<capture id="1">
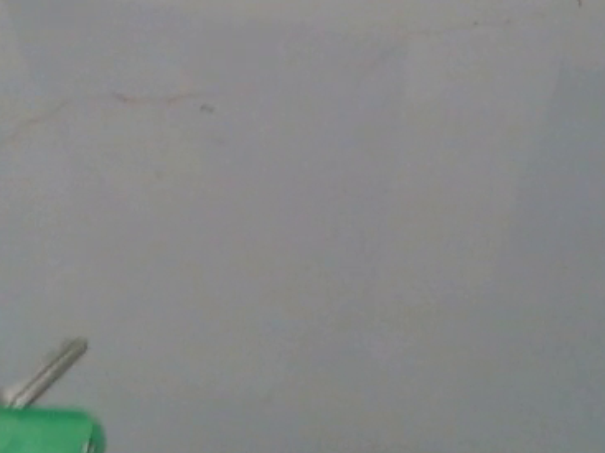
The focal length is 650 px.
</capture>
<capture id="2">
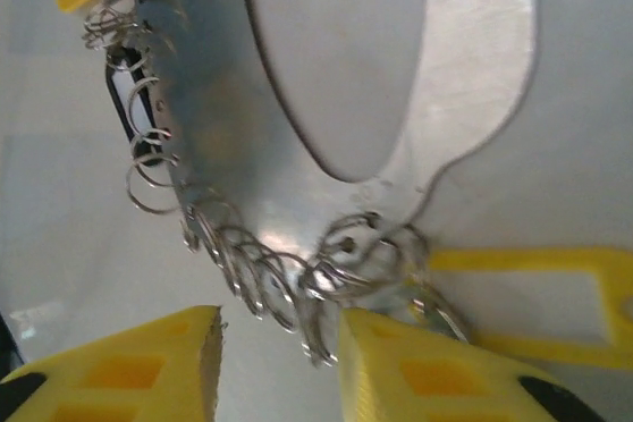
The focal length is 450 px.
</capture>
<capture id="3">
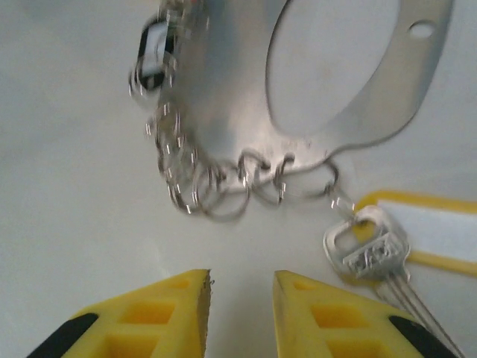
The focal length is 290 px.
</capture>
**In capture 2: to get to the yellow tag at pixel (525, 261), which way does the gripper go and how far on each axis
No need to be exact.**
2 inches right, 1 inch up and 0 inches back to get there.

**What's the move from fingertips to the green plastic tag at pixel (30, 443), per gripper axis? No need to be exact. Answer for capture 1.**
3 inches left, 3 inches down and 2 inches forward to reach the green plastic tag at pixel (30, 443).

